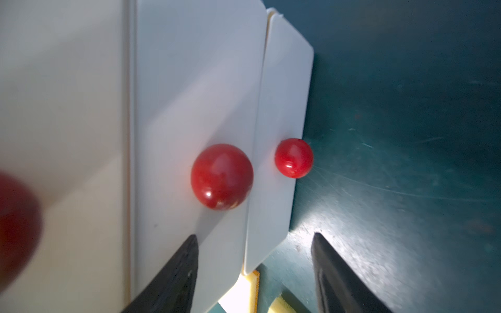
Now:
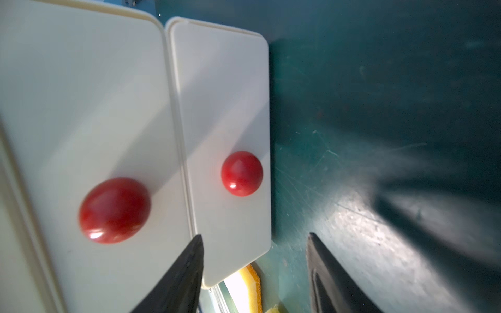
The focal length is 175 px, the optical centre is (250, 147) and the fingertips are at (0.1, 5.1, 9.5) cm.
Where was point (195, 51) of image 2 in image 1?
[280, 43]
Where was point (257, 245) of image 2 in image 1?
[277, 234]
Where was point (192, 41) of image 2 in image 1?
[281, 34]
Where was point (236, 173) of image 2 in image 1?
[293, 156]
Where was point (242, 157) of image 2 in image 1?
[297, 143]
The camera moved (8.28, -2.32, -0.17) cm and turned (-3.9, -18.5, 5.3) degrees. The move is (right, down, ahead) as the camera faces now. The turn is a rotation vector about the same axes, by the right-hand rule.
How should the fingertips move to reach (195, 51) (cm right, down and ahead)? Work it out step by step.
Same point in image 1: (280, 43)
Lens distortion: small
Corrected for the turn = (280, 43) rotated by (3.9, 18.5, -5.3) degrees = (334, 8)
Disparity in x = 334 − 195 = 139 px
Pixels from centre = 334 − 250 = 84 px
Depth = (focal length × move right − pixels from centre × move ahead) ÷ disparity = (175 × 8.28 − 84 × (-0.17)) ÷ 139 = (1449 − (-14.28)) ÷ 139 = 1463.28 ÷ 139 = 10.5 cm
Right of the camera ≈ -3.3 cm
Down from the camera ≈ -5.3 cm
Offset = (right, down, depth) − fingertips = (-3.3, -5.3, 10.5) − (0.1, 5.1, 9.5) = (-3.4, -10.4, 1.0) cm
If I closed now, would that point be between the fingertips? no
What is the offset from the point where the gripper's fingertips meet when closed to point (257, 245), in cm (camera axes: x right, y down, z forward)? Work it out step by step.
Same point in image 1: (277, 234)
Lens distortion: small
Corrected for the turn = (277, 234) rotated by (3.9, 18.5, -5.3) degrees = (347, 223)
Disparity in x = 347 − 257 = 90 px
Pixels from centre = 347 − 250 = 97 px
Depth = (focal length × move right − pixels from centre × move ahead) ÷ disparity = (175 × 8.28 − 97 × (-0.17)) ÷ 90 = (1449 − (-16.49)) ÷ 90 = 1465.49 ÷ 90 = 16.3 cm
Right of the camera ≈ 0.7 cm
Down from the camera ≈ 8.5 cm
Offset = (right, down, depth) − fingertips = (0.7, 8.5, 16.3) − (0.1, 5.1, 9.5) = (0.6, 3.4, 6.8) cm
If I closed now, would that point be between the fingertips? no
